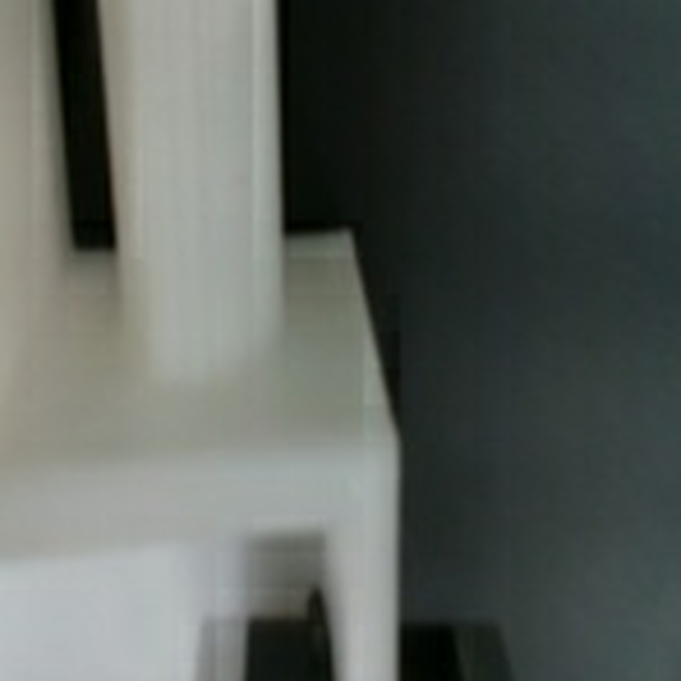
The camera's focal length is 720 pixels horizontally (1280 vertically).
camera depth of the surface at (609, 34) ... 10 centimeters
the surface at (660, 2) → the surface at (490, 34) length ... 2 centimeters
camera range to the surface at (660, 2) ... 10 centimeters
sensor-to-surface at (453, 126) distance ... 10 centimeters
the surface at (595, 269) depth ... 11 centimeters
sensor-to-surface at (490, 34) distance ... 10 centimeters
